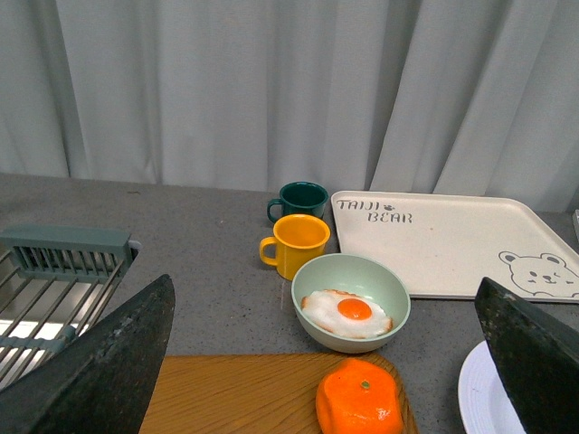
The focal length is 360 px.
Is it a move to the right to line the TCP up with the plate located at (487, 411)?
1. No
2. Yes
2

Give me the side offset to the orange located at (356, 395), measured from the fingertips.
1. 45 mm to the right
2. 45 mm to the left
1

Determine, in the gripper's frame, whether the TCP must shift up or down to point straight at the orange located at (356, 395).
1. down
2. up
1

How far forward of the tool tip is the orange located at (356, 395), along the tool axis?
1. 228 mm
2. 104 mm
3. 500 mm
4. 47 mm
2

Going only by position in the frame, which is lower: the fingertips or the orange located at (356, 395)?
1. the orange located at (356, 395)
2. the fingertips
1

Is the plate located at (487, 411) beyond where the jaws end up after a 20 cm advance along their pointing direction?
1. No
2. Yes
1

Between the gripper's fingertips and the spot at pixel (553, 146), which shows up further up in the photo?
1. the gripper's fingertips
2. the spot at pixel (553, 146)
2

